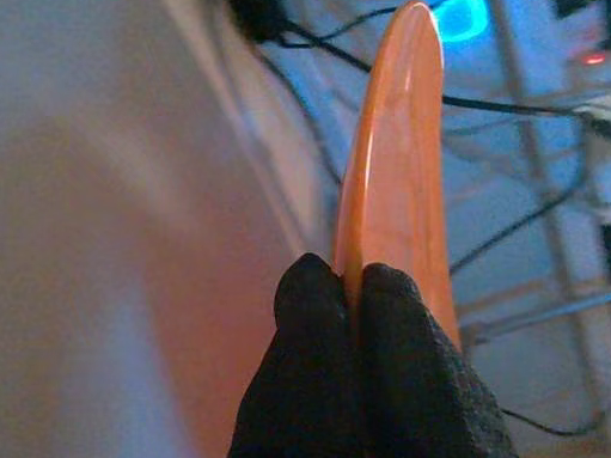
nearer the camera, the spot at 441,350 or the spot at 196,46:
the spot at 441,350
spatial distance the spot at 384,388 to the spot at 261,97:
11.9 in
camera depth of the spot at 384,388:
2.6 in
